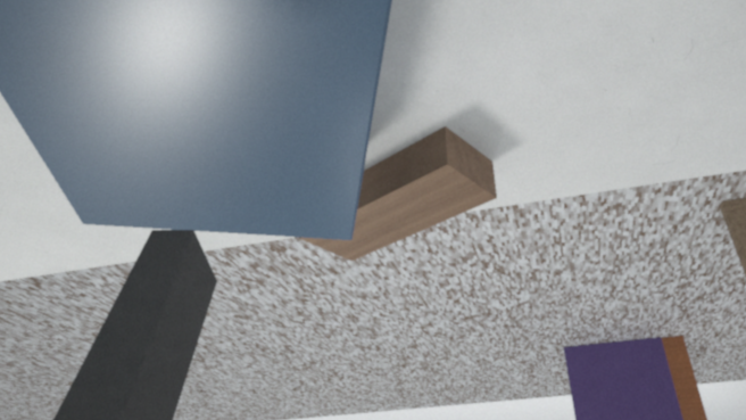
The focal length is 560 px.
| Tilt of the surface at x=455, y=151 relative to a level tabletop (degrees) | 90 |
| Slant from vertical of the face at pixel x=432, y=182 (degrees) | 90 |
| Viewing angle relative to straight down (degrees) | 60 |
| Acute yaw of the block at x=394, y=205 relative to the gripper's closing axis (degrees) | 40 |
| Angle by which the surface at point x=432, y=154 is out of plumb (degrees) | 0 |
